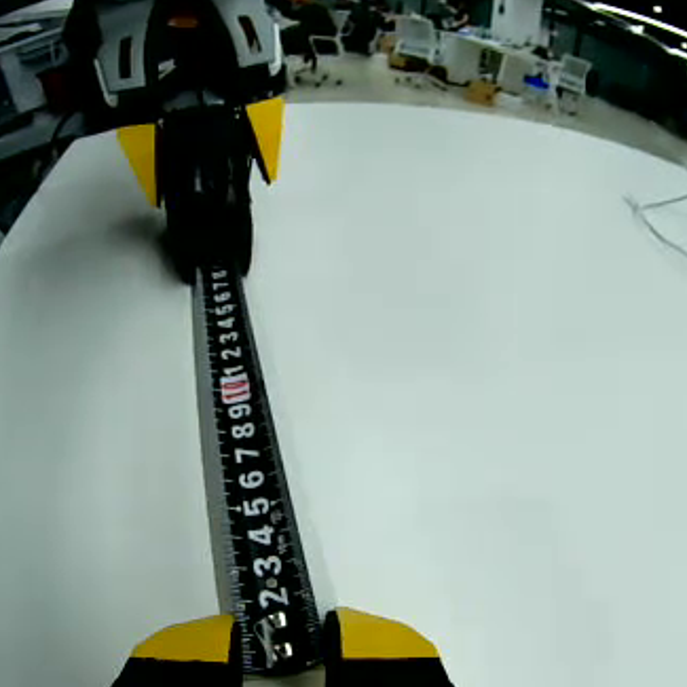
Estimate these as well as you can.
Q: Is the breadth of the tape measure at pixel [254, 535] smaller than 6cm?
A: Yes.
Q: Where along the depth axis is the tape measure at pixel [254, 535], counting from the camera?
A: Looks like 134mm.
